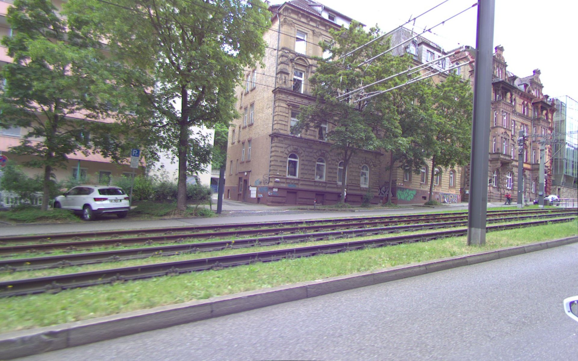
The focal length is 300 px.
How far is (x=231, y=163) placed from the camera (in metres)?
34.5

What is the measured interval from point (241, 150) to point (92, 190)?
1937 centimetres

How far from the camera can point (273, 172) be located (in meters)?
25.2

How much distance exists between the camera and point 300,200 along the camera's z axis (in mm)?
26474

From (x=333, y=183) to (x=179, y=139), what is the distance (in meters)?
16.2

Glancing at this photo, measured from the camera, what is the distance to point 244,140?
31165 mm

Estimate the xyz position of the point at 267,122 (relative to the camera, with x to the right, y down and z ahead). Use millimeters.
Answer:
(-2150, -5250, 26897)

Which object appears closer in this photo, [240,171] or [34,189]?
[34,189]

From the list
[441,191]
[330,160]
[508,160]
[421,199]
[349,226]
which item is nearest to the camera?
[349,226]

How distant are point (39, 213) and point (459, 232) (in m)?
16.4

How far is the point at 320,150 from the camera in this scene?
2754 cm

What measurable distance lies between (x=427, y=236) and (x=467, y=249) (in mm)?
2338

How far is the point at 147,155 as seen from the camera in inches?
731

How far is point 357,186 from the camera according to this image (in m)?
30.1

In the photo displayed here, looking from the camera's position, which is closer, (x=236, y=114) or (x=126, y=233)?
(x=126, y=233)

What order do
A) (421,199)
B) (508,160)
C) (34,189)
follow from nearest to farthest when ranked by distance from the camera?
(34,189) → (421,199) → (508,160)

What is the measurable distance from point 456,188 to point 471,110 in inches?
1401

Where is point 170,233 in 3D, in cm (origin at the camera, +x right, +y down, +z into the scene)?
(-358, 144, 879)

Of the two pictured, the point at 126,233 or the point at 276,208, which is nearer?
the point at 126,233

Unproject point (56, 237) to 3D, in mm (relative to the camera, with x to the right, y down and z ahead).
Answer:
(-6048, 1358, 7630)

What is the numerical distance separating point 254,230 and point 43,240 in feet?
17.5

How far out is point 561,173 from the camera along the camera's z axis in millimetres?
62379

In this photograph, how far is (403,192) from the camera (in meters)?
33.5
